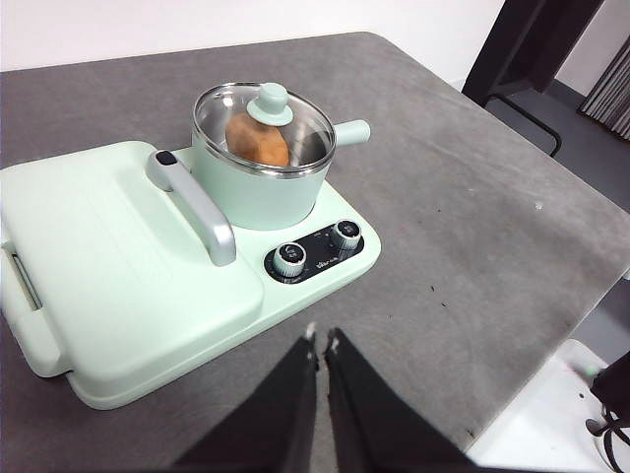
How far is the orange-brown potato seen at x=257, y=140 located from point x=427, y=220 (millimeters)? 319 mm
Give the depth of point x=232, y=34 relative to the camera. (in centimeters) 88.7 cm
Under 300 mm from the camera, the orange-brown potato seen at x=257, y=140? No
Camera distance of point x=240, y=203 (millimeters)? 470 mm
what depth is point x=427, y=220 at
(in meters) 0.684 m
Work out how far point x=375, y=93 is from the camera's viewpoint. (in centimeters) 91.6 cm
